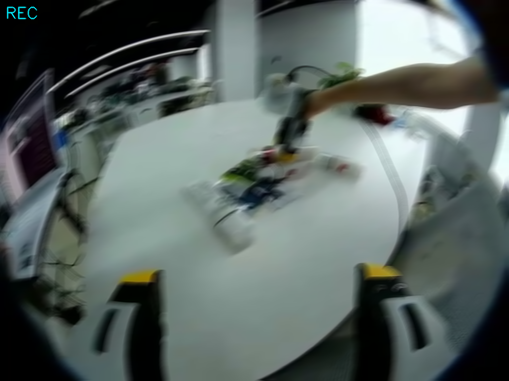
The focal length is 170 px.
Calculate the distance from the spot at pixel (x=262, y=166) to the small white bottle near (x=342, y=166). 19 cm.
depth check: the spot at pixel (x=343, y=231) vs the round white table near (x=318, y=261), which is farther The spot at pixel (x=343, y=231).
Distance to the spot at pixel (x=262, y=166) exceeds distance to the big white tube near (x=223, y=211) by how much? 10 cm.
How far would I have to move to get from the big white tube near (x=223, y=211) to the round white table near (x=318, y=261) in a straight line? 16 cm.
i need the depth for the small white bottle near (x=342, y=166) 37 cm.
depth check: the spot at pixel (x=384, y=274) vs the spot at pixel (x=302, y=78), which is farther The spot at pixel (x=302, y=78).
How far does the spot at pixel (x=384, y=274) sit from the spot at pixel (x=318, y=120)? 79 cm.
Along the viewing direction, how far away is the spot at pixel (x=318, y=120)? 73 cm.
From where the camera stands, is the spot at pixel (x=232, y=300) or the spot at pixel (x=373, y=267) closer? The spot at pixel (x=373, y=267).
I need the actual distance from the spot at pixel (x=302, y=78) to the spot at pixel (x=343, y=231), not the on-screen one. 314 cm.
